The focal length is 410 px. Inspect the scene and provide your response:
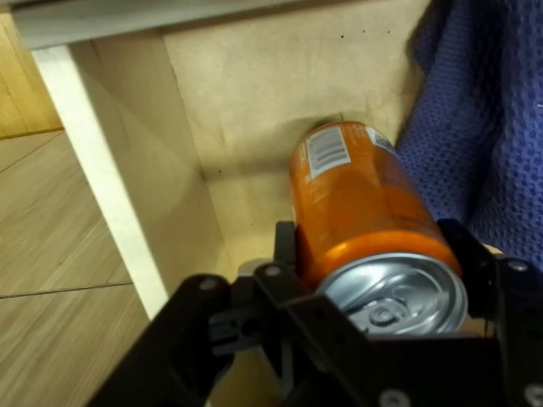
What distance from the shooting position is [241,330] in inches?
4.68

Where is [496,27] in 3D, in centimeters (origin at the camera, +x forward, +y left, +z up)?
(17.8, -9.9, 7.7)

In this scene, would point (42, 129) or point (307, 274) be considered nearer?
point (307, 274)

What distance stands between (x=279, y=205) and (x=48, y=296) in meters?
0.24

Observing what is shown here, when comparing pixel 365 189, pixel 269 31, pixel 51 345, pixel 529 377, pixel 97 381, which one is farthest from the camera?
pixel 51 345

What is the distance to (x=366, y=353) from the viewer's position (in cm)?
8.1

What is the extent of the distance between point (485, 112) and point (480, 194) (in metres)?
0.04

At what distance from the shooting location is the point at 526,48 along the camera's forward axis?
0.542ft

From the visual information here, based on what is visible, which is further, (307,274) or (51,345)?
(51,345)

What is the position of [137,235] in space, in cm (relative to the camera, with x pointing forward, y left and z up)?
(17.9, 5.7, -1.4)

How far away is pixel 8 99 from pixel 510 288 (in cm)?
116.4

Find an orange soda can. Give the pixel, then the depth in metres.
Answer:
[361, 192], 0.151 metres

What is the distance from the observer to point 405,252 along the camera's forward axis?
0.418ft

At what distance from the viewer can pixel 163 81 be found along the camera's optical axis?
216mm

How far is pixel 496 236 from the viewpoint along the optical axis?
0.22 metres

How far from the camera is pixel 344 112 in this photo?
23.3cm

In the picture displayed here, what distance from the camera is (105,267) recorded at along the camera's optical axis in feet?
1.30

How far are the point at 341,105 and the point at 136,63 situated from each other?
0.11 meters
